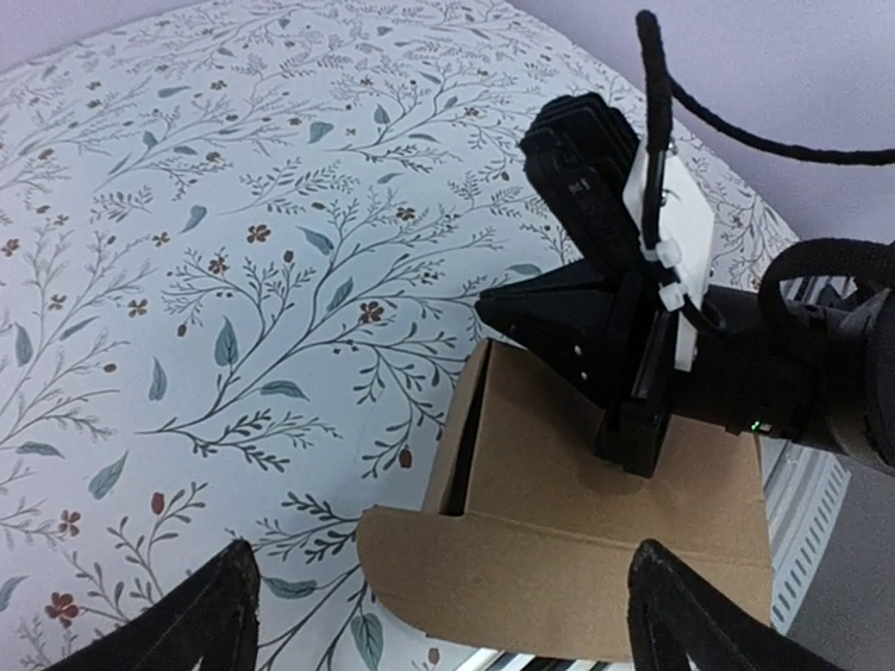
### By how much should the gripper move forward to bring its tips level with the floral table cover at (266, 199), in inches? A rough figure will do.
About 10 inches

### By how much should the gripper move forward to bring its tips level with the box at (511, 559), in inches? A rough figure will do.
About 2 inches

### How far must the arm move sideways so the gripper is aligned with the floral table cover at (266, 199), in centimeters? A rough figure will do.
Left by 13 centimeters

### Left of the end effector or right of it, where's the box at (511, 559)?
Right

